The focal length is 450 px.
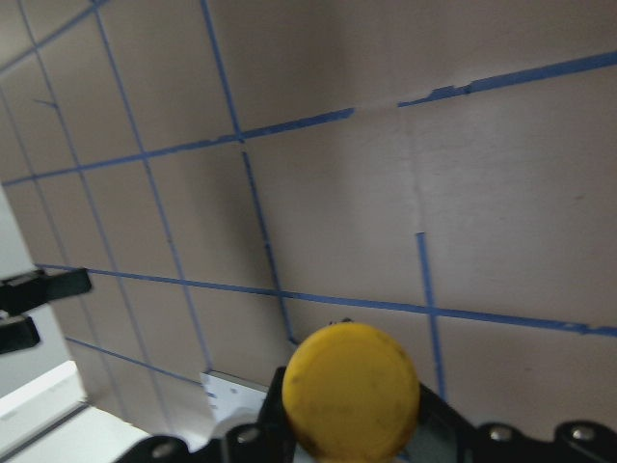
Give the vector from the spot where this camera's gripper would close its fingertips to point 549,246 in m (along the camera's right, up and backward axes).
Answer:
(0.204, 0.044, -0.245)

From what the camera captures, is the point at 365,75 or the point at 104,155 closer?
the point at 365,75

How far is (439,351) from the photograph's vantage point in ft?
1.656

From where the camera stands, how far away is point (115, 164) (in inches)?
28.31

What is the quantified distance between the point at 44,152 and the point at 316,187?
0.592m

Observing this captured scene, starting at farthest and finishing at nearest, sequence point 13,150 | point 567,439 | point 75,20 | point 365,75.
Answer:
point 13,150
point 75,20
point 365,75
point 567,439

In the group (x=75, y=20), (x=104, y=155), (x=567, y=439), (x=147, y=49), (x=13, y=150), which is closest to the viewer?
(x=567, y=439)

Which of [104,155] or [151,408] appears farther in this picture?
[151,408]

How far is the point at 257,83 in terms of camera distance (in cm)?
51.9

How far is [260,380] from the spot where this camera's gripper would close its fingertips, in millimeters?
570

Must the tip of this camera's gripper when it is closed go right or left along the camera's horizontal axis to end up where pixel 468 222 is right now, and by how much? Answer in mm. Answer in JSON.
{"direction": "right", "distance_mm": 142}

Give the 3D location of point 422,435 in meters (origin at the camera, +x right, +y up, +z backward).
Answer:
(0.029, -0.053, -0.116)

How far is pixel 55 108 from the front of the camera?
2.495 ft

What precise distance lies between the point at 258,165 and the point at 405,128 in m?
0.197

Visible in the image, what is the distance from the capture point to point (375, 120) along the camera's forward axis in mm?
455

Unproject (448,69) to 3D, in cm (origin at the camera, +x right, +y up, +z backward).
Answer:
(12.4, 14.5, -40.2)

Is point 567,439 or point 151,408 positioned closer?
point 567,439

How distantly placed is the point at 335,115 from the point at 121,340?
2.206ft

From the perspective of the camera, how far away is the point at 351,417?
0.120 m

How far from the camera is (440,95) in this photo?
0.413 metres

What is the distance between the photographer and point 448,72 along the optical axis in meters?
0.403

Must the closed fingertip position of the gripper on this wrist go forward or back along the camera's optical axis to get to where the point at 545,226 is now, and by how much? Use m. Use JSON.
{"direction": "forward", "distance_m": 0.241}

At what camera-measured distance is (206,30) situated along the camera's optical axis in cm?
53.4

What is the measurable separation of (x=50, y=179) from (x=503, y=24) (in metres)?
0.812

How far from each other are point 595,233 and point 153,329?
2.318ft

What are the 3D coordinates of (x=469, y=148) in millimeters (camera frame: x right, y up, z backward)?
(147, 77, -415)

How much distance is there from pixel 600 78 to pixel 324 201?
286 millimetres
